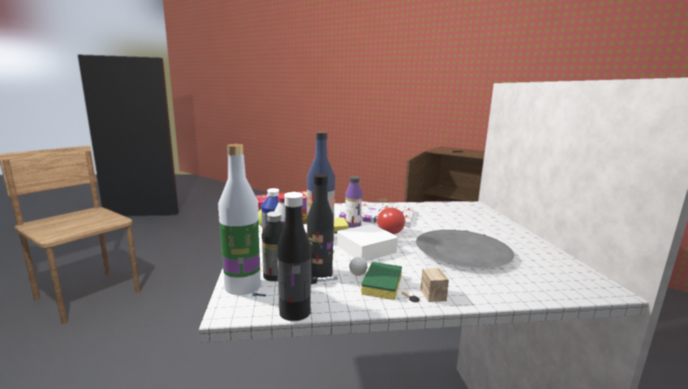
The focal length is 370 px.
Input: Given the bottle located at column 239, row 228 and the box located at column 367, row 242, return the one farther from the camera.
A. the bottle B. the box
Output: B
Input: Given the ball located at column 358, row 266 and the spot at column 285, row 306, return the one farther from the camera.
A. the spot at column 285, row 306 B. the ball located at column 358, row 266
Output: B
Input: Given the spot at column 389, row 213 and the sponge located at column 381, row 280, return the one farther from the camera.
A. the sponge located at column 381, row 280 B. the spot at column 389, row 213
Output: B
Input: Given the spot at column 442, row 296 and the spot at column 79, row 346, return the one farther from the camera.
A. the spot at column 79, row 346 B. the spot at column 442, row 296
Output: A
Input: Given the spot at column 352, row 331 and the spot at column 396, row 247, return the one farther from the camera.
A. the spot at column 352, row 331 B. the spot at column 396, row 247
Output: B
